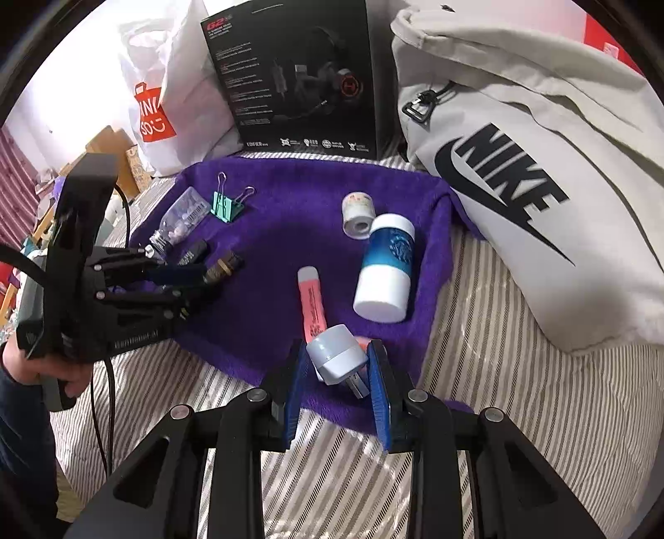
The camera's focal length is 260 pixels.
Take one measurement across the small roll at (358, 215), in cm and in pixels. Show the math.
Physical span ≈ 4.1 cm
Edges: (358, 192), (358, 239)
Apparent span = 239 − 192 = 47 px
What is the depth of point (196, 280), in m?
0.21
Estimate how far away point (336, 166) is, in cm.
23.4
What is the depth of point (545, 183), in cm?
11.0
